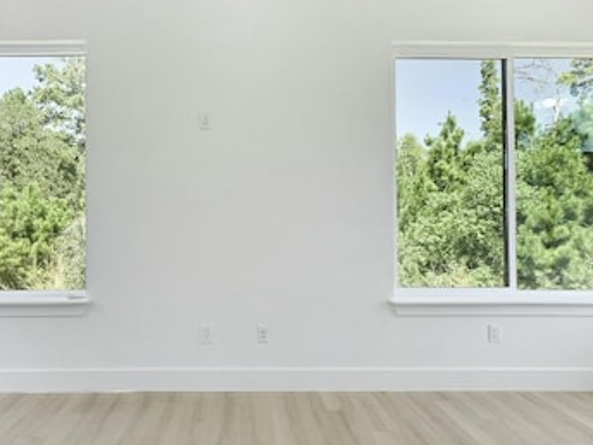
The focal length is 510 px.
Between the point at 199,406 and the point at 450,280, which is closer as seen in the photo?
the point at 199,406

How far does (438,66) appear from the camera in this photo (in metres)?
3.64

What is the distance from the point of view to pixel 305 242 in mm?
3425

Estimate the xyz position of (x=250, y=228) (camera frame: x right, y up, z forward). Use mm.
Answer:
(-314, -38, 3388)

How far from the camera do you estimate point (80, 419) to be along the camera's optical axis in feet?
9.34

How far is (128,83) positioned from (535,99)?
110 inches

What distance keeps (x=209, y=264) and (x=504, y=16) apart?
8.50 feet

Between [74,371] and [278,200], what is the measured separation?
1741 millimetres

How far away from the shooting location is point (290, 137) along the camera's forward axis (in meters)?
3.41

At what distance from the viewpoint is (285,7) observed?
340cm

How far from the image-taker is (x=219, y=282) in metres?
3.37

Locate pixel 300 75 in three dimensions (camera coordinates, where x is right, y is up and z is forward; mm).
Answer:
(16, 983, 3413)

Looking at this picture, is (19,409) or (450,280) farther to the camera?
(450,280)

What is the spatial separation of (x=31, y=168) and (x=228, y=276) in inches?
60.2

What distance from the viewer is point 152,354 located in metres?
3.33

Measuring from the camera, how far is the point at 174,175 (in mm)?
3337

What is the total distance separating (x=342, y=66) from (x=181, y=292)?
184 cm

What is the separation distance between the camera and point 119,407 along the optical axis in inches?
119

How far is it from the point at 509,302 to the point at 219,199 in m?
2.03

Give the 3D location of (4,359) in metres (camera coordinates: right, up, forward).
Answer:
(-1.92, -0.90, 3.24)
